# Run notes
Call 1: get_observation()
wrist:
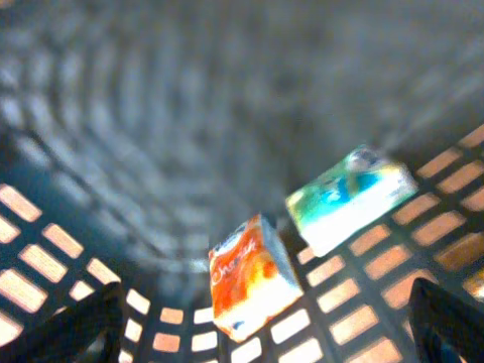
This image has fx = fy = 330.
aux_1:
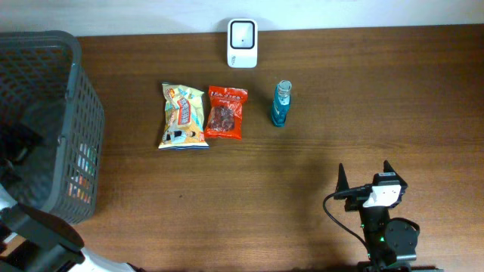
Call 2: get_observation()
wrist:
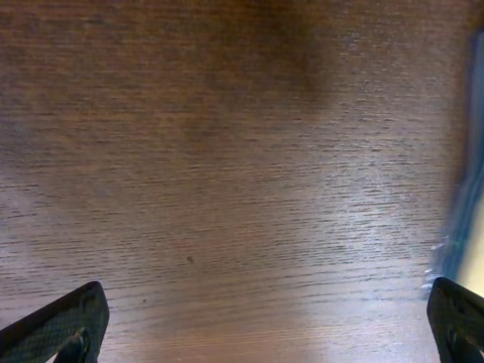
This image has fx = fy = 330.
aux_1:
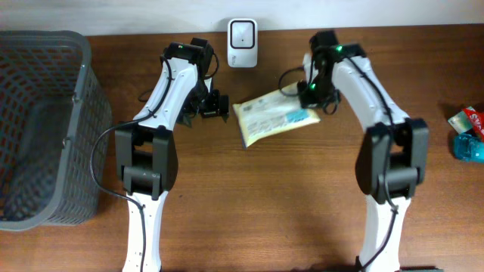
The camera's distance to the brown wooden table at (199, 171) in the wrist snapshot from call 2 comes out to 12 cm.
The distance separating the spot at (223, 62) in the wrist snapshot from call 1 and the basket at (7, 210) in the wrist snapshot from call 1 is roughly 16 cm.
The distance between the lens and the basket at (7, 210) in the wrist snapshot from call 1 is 20 cm.
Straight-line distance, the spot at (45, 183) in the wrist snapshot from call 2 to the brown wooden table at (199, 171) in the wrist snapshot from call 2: 5 cm.
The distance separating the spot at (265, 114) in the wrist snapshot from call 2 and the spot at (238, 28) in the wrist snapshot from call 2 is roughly 3 cm.
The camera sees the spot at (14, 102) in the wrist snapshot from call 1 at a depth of 22 cm.
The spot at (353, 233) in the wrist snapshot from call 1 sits 23 cm from the camera.
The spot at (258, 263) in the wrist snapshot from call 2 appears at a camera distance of 15 cm.
